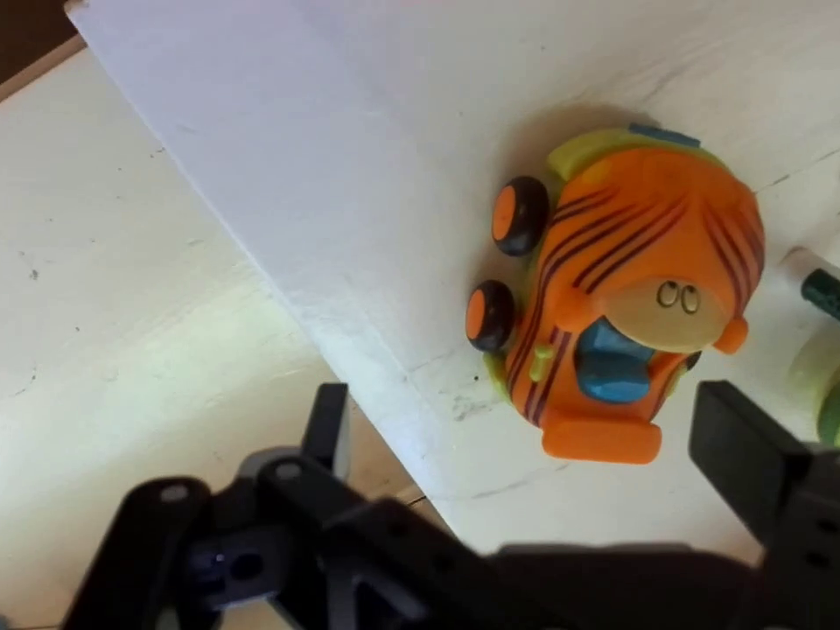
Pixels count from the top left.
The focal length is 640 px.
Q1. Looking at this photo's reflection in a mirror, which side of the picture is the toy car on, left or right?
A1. left

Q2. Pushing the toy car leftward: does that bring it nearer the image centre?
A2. yes

